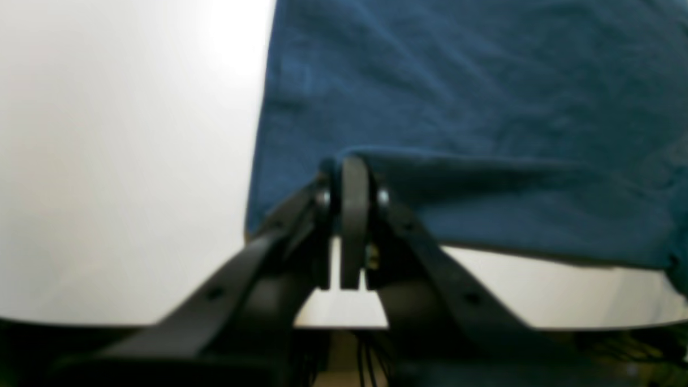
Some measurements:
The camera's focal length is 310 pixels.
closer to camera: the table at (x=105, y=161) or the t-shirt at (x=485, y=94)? The table is closer.
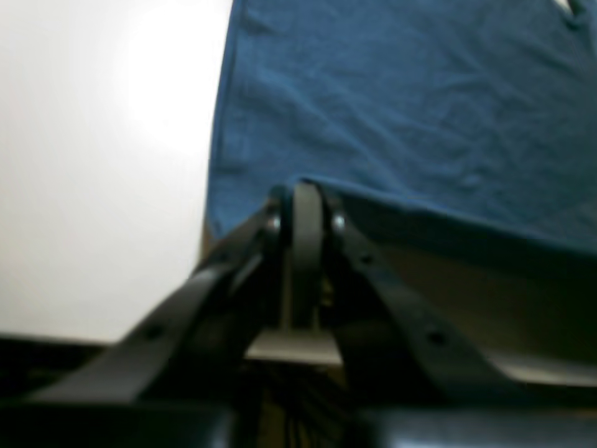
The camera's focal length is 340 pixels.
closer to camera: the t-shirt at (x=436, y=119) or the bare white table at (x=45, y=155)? The bare white table is closer.
